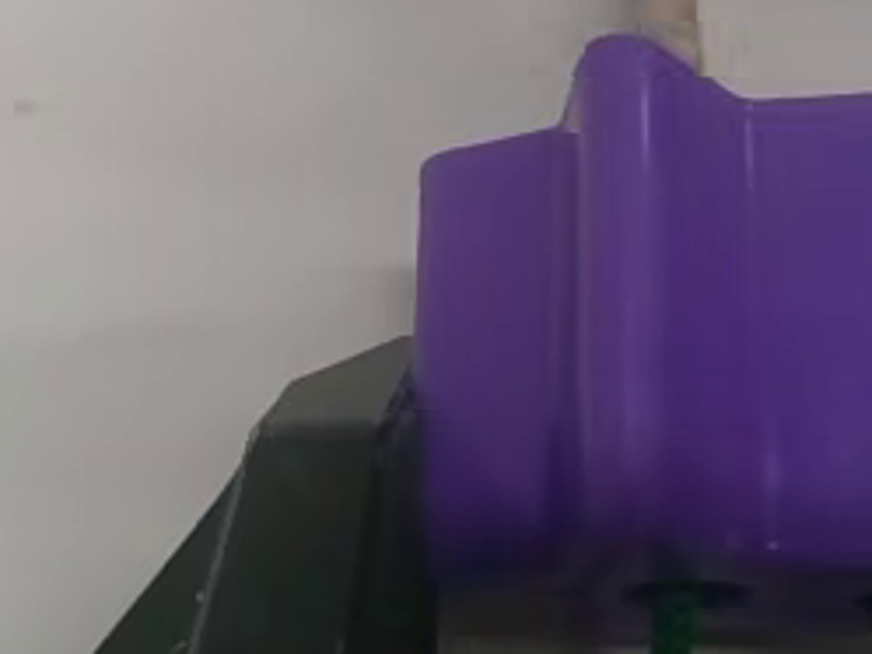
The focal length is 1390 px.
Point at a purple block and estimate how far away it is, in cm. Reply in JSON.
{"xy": [677, 354], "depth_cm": 7.4}
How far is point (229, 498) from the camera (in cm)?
7.4
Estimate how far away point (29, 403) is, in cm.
10.5
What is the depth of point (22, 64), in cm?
11.9
